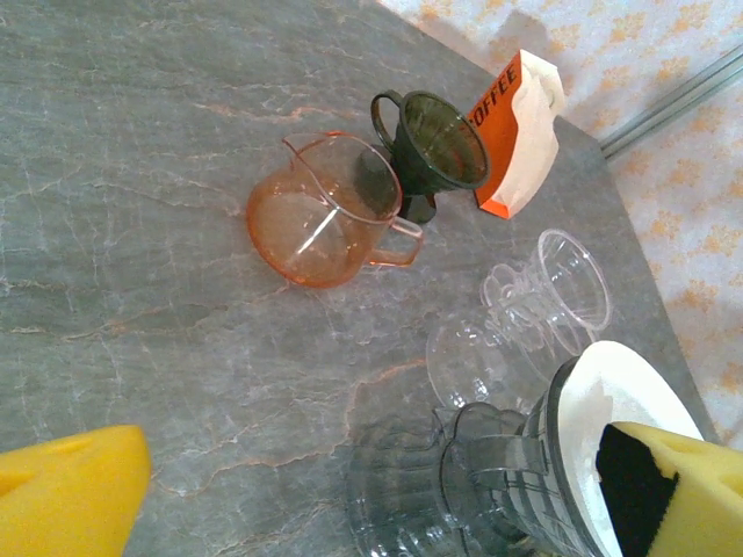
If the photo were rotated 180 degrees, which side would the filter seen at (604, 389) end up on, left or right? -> left
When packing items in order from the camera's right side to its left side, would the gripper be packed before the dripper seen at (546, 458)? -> no
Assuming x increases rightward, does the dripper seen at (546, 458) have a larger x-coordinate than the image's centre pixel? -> yes
